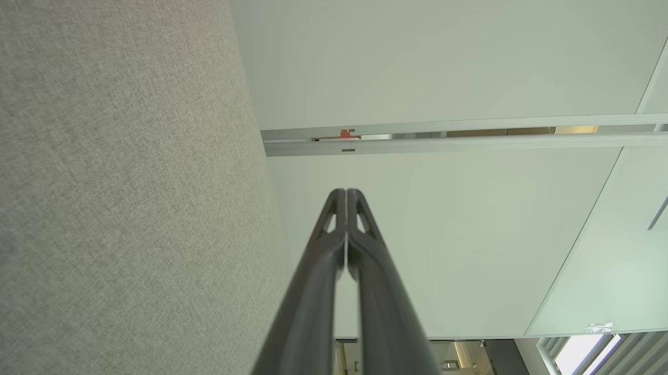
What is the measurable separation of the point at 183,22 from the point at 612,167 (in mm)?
1031

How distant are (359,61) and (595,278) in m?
1.155

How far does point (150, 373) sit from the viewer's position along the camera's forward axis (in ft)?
0.616

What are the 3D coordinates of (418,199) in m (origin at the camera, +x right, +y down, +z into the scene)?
(0.254, 0.036, 0.820)

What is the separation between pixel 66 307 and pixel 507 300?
4.187 ft

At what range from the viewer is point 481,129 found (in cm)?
69.4

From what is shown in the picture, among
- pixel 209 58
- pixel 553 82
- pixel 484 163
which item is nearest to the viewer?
pixel 209 58

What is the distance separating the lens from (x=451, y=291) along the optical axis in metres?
1.036

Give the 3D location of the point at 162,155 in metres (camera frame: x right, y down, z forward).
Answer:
(-0.126, -0.024, 0.202)

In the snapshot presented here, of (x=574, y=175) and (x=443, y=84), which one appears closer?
(x=443, y=84)

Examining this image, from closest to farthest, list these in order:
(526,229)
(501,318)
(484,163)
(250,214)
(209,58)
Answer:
(209,58) < (250,214) < (484,163) < (526,229) < (501,318)

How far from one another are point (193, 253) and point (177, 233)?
2.8 centimetres

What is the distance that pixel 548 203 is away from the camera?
0.795 m

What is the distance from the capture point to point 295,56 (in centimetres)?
64.0

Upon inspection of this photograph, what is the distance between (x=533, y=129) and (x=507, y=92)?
0.456ft

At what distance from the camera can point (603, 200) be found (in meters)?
0.784

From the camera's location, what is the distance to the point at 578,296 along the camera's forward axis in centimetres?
102.9

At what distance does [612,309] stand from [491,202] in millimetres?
858

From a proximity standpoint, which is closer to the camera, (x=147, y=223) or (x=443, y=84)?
(x=147, y=223)

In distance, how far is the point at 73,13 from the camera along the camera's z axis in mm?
137

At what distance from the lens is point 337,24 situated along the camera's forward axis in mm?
598

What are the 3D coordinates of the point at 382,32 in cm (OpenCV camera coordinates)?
(10.9, -34.5, 59.9)

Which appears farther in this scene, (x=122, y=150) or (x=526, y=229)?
(x=526, y=229)
